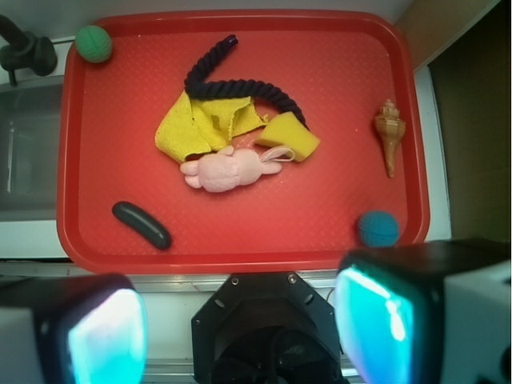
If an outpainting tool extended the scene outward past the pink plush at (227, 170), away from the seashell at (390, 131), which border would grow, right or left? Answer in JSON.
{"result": "left"}
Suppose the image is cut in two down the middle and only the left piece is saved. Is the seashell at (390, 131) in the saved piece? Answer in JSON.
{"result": "no"}
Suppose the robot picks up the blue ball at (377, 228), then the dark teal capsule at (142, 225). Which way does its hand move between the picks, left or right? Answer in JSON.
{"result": "left"}
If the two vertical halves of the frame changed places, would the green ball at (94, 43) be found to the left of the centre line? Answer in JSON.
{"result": "no"}
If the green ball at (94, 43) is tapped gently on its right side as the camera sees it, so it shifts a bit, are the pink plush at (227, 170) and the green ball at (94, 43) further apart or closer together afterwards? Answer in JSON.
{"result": "further apart"}
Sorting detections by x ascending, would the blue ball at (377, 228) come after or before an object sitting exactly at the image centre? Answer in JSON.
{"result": "after"}
